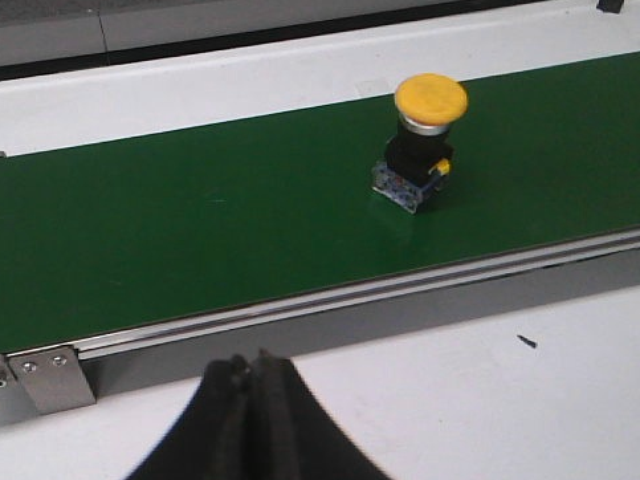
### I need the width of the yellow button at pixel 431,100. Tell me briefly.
The width of the yellow button at pixel 431,100 is 3.8 centimeters.

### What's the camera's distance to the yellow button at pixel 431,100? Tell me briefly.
In camera coordinates, the yellow button at pixel 431,100 has a depth of 35.8 centimeters.

